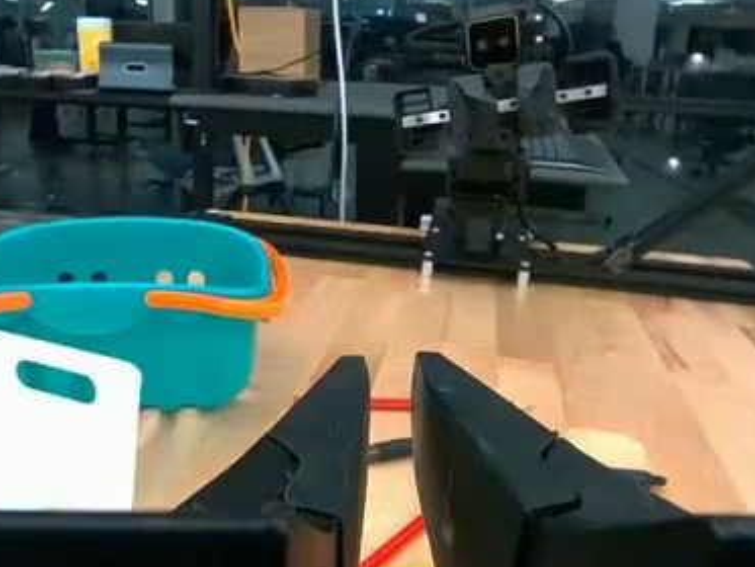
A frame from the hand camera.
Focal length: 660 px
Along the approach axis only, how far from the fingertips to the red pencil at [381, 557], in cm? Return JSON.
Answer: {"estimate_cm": 16.5}
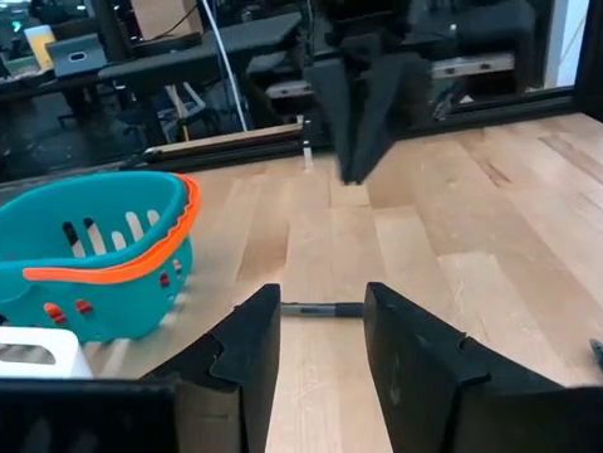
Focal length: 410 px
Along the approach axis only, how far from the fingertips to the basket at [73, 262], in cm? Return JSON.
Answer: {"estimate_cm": 16.2}
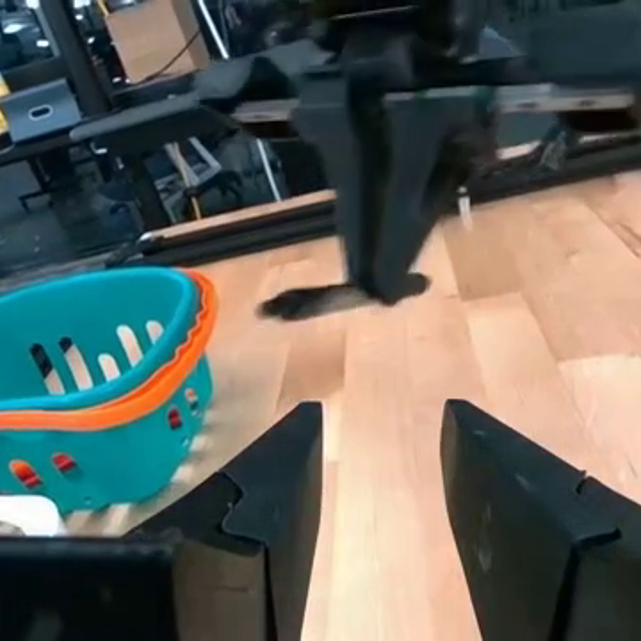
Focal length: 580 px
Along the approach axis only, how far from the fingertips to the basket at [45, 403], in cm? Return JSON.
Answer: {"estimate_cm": 16.0}
